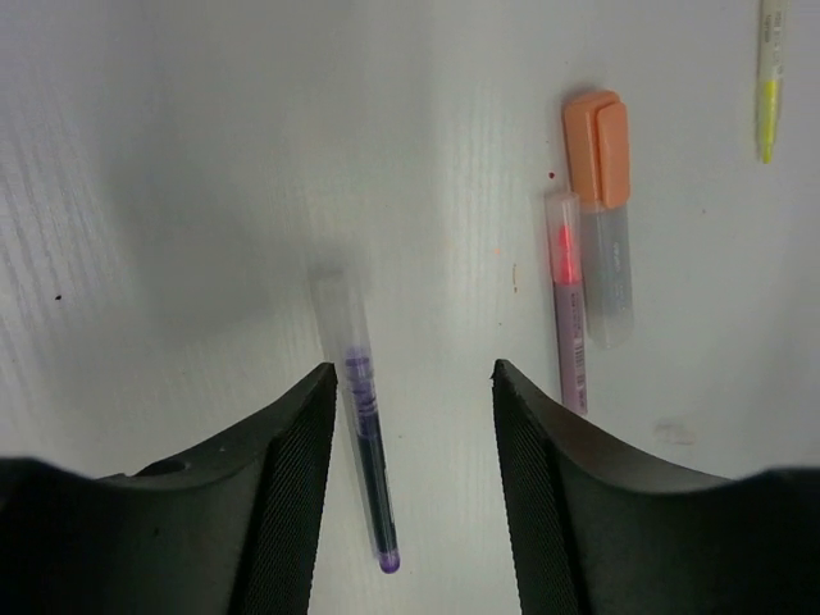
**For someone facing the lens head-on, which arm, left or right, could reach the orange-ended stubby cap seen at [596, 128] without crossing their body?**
Left

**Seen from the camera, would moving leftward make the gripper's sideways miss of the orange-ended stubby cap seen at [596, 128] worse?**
Yes

